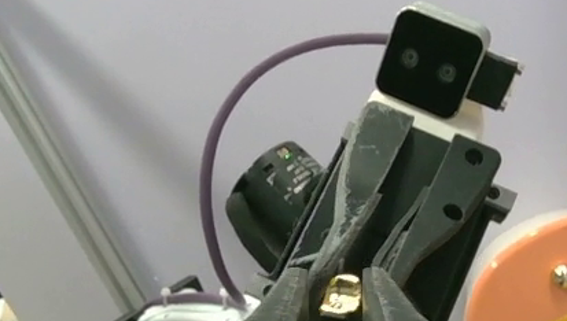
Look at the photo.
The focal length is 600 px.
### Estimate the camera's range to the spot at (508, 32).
656 millimetres.

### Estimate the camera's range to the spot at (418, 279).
221 millimetres.

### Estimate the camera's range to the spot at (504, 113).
663 millimetres.

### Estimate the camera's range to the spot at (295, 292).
121 millimetres.

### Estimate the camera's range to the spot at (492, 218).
248 millimetres.

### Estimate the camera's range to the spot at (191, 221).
765 millimetres.

